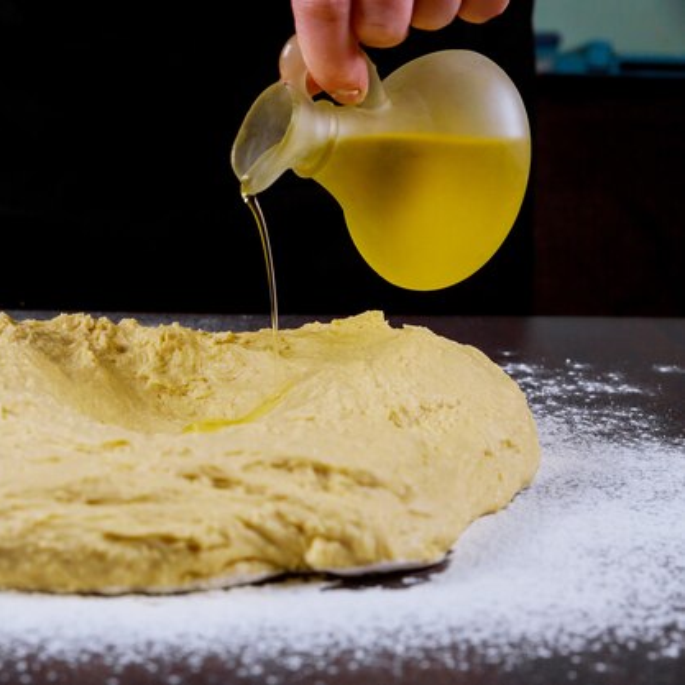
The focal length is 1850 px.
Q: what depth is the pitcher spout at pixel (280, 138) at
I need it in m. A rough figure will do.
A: 0.74 meters
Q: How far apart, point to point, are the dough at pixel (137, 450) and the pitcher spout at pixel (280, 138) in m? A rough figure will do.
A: 0.16 meters
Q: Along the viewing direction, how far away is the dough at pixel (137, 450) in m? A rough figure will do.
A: 0.64 meters
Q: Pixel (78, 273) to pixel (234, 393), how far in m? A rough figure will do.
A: 0.34 meters
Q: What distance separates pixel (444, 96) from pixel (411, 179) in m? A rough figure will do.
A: 0.04 meters
